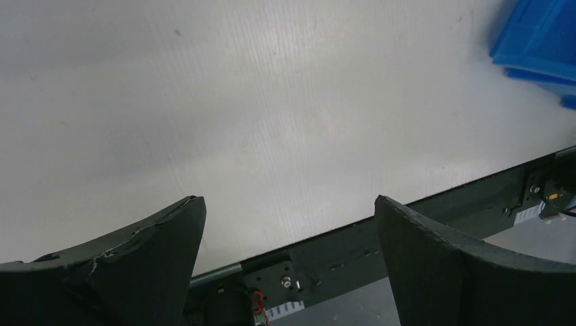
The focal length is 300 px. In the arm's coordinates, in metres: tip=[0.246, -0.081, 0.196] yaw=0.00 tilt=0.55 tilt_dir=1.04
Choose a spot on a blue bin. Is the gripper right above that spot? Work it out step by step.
Blue bin: at (534, 47)
Spot straight below the gripper: (241, 119)
Error right in the picture ≈ 0.300 m
Error up in the picture ≈ 0.069 m
Picture right, in the arm's axes = (cos(yaw), sin(yaw)) = (cos(0.00), sin(0.00)) = (1.000, 0.000)
Picture up, in the arm's axes = (-sin(yaw), cos(yaw)) = (0.000, 1.000)
Move = error right × picture right + error up × picture up = 0.300 × (1.000, 0.000) + 0.069 × (0.000, 1.000) = (0.300, 0.069) m
New position = tip + move = (0.246, -0.081) + (0.300, 0.069) = (0.546, -0.012) m
Distance to move = √(0.300² + 0.069²) = 0.308 m
Lined up (within 0.02 m)? 0.308 ≥ 0.02, so no
